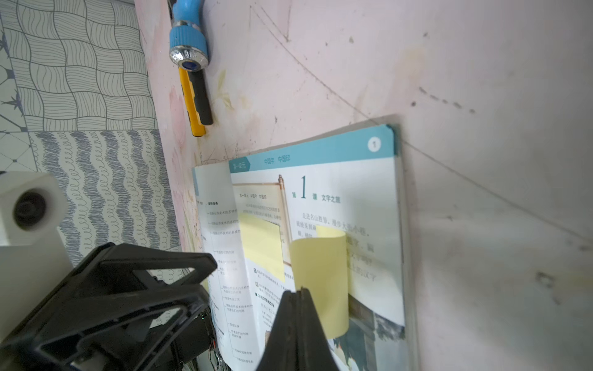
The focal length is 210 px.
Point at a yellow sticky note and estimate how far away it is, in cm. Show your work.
Pixel: (321, 276)
Edge pixels: (294, 284), (348, 281)
Size in the image = √((348 - 294)² + (284 - 281)²) = 54 px
Actual size ≈ 3.2 cm
Distance from the camera = focal length · actual size / size in the image = 210 · 3.2 / 54 = 12.4 cm
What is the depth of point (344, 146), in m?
0.11
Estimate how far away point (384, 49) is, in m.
0.09
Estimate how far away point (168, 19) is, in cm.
34.4
